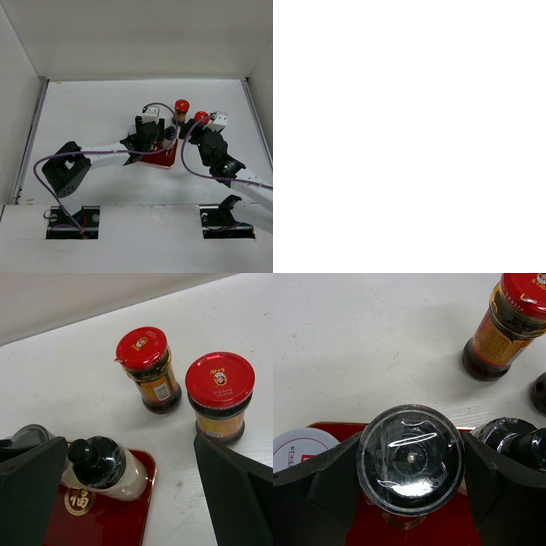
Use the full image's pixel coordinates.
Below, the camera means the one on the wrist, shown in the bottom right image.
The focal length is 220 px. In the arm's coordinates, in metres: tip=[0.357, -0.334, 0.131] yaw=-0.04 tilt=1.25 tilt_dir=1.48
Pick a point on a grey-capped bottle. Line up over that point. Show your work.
Grey-capped bottle: at (409, 464)
Spot straight below the gripper: (413, 437)
Offset right in the image ≈ -0.005 m
Offset up in the image ≈ -0.020 m
Image right, in the arm's axes = (cos(yaw), sin(yaw)) = (cos(-0.04), sin(-0.04)) = (0.999, -0.040)
Image up, in the arm's axes = (-sin(yaw), cos(yaw)) = (0.040, 0.999)
Move = offset right · image right + offset up · image up = -0.005 · (0.999, -0.040) + (-0.020) · (0.040, 0.999) = (-0.006, -0.020) m
New position = tip + move = (0.357, -0.334) + (-0.006, -0.020) = (0.351, -0.354) m
Length of the move = √((-0.006)² + (-0.020)²) = 0.021 m
Lined up to begin with (within 0.02 m)? 0.021 ≥ 0.02, so no
